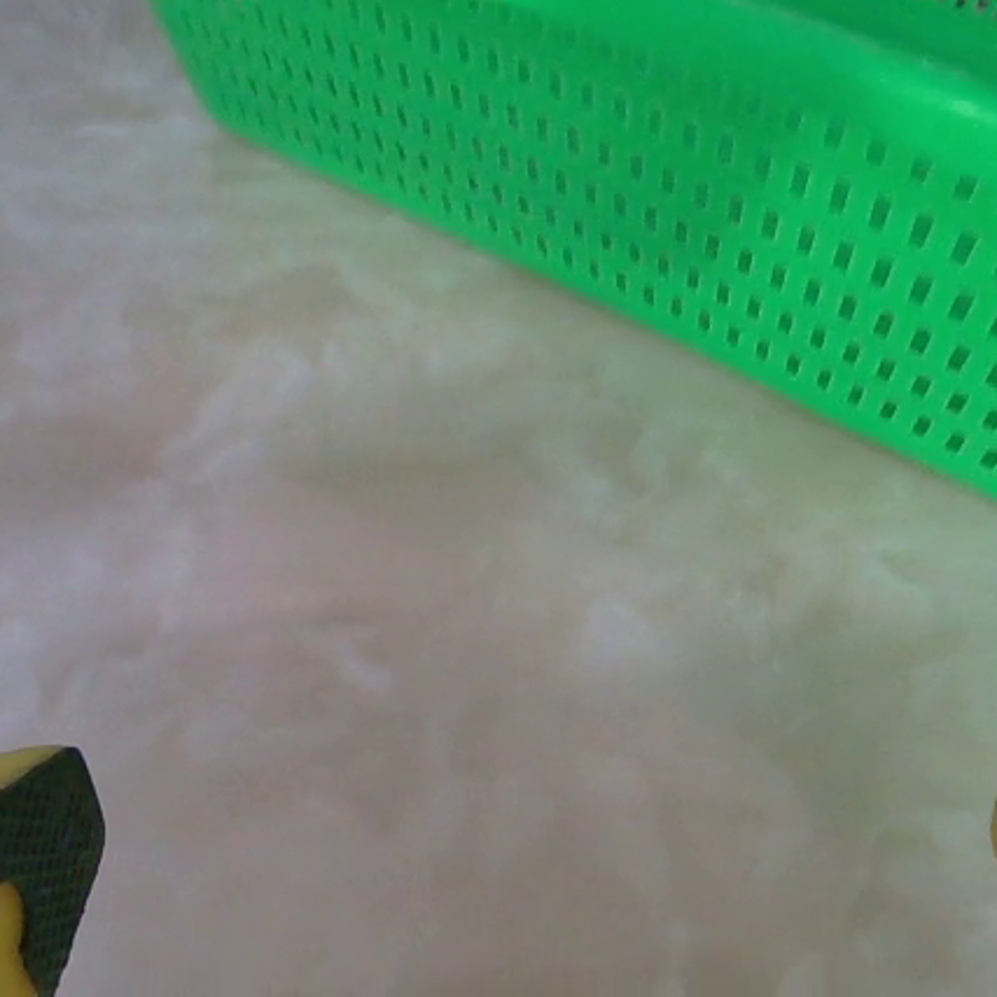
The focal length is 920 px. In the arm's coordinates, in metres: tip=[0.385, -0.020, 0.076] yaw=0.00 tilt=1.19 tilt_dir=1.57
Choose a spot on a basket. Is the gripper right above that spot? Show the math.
Basket: at (778, 227)
Going straight down, the gripper lands at: (540, 959)
Gap right in the picture ~ 0.043 m
Gap up in the picture ~ 0.104 m
Picture right, in the arm's axes = (cos(yaw), sin(yaw)) = (cos(0.00), sin(0.00)) = (1.000, 0.000)
Picture up, in the arm's axes = (-sin(yaw), cos(yaw)) = (0.000, 1.000)
Move = gap right * picture right + gap up * picture up = 0.043 * (1.000, 0.000) + 0.104 * (0.000, 1.000) = (0.043, 0.104) m
Goal = tip + move = (0.385, -0.020) + (0.043, 0.104) = (0.428, 0.084) m
Distance to move = sqrt(0.043**2 + 0.104**2) = 0.113 m
Lined up (within 0.02 m)? 0.113 >= 0.02, so no
